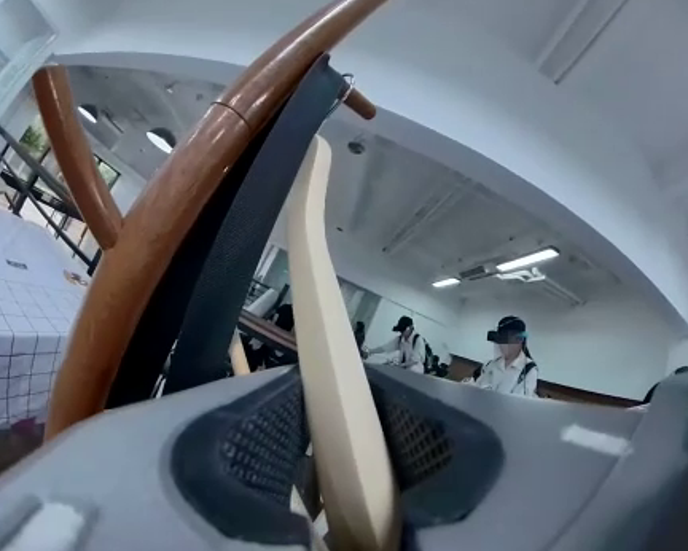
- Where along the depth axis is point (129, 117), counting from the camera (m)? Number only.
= 3.40
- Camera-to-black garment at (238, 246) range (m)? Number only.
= 0.11
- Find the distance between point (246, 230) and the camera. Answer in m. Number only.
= 0.11
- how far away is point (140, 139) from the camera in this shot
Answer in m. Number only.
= 4.02
